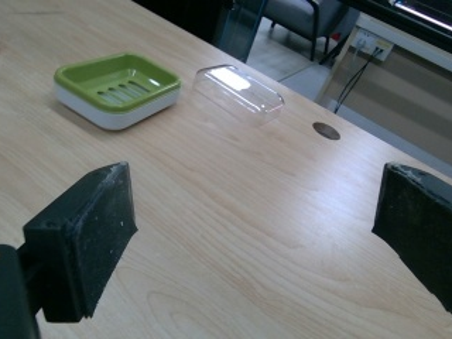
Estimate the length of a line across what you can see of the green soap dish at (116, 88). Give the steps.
Physical span ≈ 13.5 cm
Edges: (64, 103), (178, 78)
Span in the image = √((178 - 64)² + (103 - 78)²) = 117 px
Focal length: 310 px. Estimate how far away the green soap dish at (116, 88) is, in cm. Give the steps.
Depth = focal length × physical span / span in the image = 310 × 13.5 / 117 = 35.8 cm
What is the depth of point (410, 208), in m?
0.08
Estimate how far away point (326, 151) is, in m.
0.44
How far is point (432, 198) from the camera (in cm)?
7.6
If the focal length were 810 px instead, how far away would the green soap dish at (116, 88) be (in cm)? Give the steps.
Depth = focal length × physical span / span in the image = 810 × 13.5 / 117 = 93.5 cm
